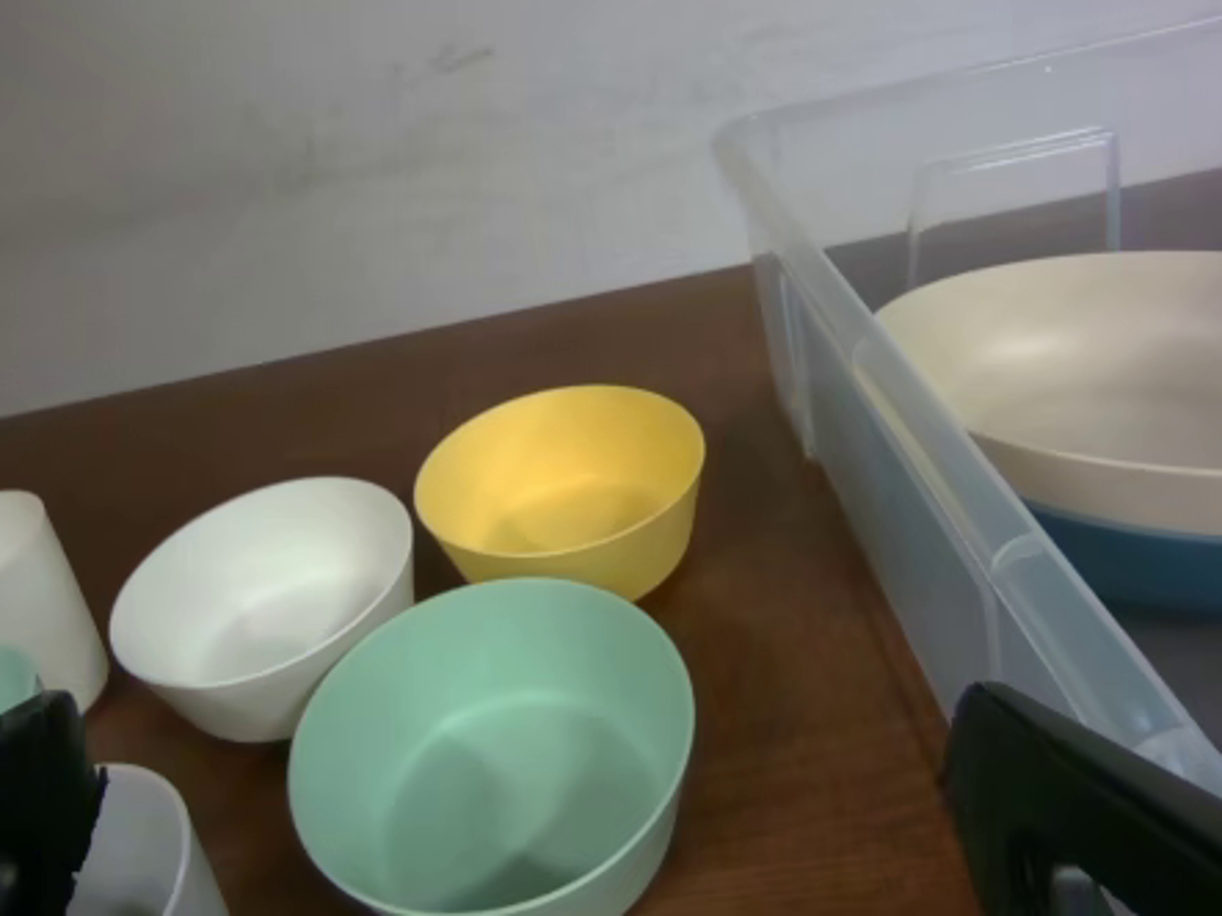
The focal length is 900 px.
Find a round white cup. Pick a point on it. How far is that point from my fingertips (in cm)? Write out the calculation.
Where the fingertips would meet: at (521, 738), depth ≈ 9.5 cm
Round white cup: at (271, 583), depth ≈ 39.3 cm
Ahead = object depth - fingertip depth = 39.3 - 9.5 = 29.8 cm
Right of the fingertips ≈ -11.3 cm
Down from the fingertips ≈ 3.8 cm
Straight-line distance = √(ahead² + right² + down²) = √(29.8² + (-11.3)² + 3.8²) = 32.1 cm
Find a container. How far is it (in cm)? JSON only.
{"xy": [1204, 133], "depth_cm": 41.0}
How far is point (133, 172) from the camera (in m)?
0.585
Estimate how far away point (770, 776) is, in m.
0.278
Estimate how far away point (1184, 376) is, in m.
0.388
